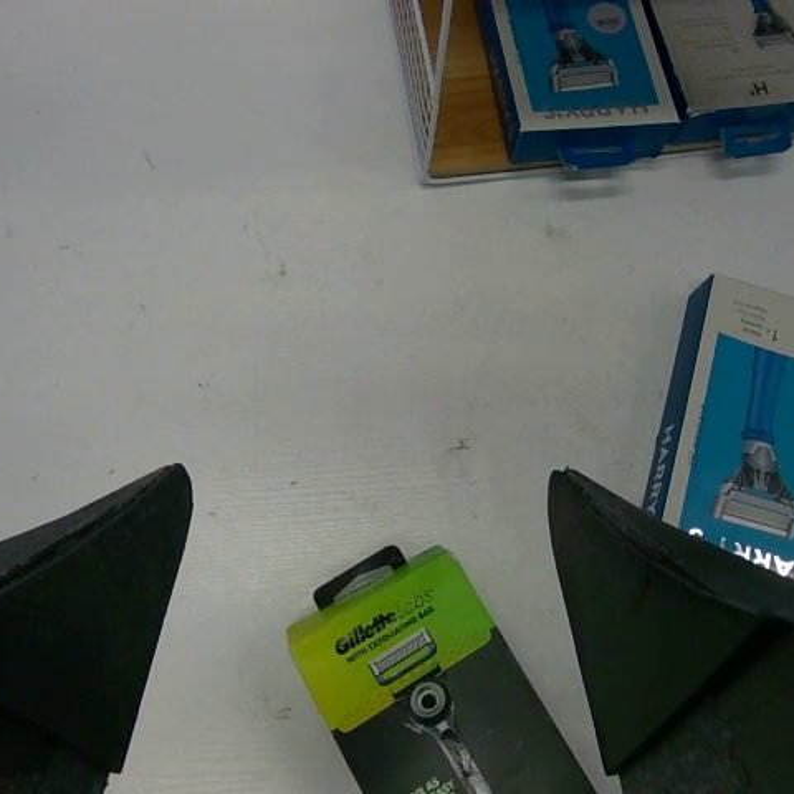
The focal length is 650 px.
### how far ahead along the gripper direction is the black-and-lime pack located at (424,695)
0.010 meters

### From the jaws, how far left or right is the black-and-lime pack located at (424,695)?
right 0.020 meters

